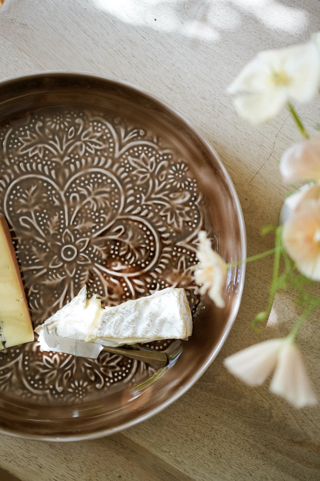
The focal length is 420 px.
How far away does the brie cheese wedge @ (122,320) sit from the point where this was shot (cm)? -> Roughly 36.7 centimetres from the viewpoint.
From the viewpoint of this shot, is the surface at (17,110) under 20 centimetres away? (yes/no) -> No
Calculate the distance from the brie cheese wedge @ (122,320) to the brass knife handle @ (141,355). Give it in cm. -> Roughly 3.5 centimetres.
